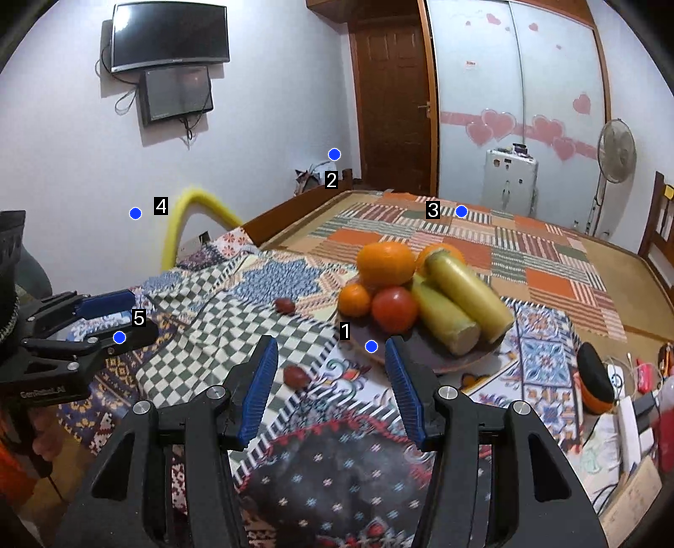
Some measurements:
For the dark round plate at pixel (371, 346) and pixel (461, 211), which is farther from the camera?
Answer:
pixel (461, 211)
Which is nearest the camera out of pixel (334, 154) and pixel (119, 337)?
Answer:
pixel (119, 337)
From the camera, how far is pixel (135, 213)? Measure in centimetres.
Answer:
95.1 cm
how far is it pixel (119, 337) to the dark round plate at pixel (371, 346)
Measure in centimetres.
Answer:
21.1 cm
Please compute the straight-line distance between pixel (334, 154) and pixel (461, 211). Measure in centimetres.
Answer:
171.2 cm
